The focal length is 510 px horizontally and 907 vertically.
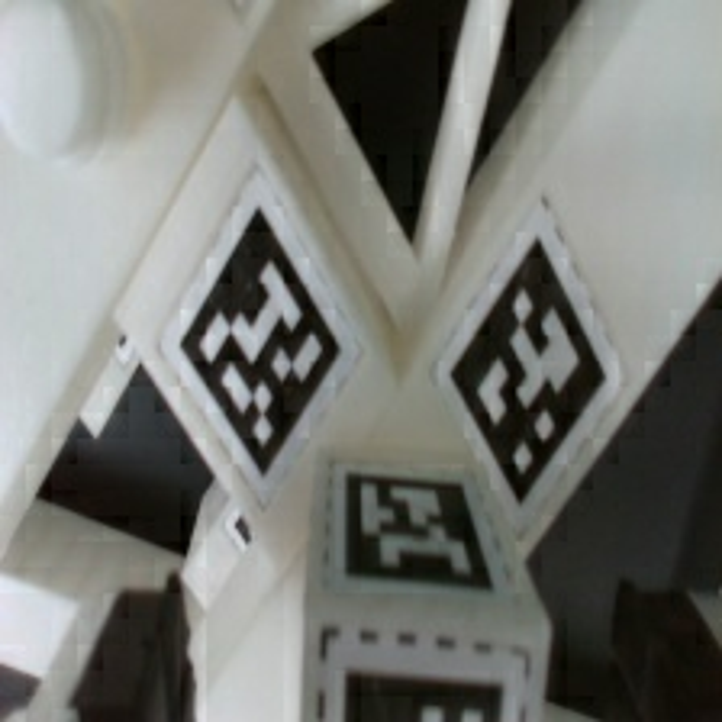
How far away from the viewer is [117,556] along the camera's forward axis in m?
0.183

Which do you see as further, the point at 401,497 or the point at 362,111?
the point at 362,111

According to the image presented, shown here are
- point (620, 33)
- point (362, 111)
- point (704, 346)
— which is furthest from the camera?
point (704, 346)

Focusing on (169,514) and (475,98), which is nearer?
(475,98)

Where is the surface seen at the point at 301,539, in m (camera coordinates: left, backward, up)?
(0.012, -0.093, -0.019)

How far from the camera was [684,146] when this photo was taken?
84 mm

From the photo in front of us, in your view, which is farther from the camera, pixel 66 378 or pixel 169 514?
pixel 169 514

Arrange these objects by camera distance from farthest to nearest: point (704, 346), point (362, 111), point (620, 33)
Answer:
point (704, 346) → point (362, 111) → point (620, 33)

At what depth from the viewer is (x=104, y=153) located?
0.263 feet

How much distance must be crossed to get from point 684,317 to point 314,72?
0.070m

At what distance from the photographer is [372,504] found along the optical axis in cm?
8.0

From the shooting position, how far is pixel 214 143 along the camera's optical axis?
82 mm

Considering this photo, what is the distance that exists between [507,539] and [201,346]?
0.053 metres

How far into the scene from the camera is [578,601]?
203mm

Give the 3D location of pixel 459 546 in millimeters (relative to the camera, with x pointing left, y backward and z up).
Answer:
(-14, -74, -16)

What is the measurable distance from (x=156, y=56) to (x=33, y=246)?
0.027m

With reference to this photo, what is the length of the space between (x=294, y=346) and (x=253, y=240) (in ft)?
0.040

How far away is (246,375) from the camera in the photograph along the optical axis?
8.8 cm

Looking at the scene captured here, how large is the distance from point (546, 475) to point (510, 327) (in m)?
0.018

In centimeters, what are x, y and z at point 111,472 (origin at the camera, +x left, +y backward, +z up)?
(9.2, -18.4, -2.4)

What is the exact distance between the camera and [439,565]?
0.231 feet

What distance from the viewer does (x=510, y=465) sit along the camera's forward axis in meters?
0.093
